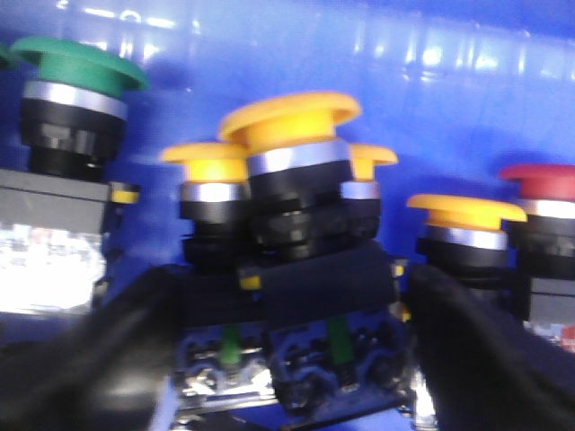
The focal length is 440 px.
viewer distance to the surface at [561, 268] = 0.153 meters
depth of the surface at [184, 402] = 0.128 meters
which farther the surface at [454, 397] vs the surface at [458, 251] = The surface at [458, 251]
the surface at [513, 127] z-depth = 0.180 meters
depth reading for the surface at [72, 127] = 0.126 meters
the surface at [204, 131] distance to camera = 0.161 meters
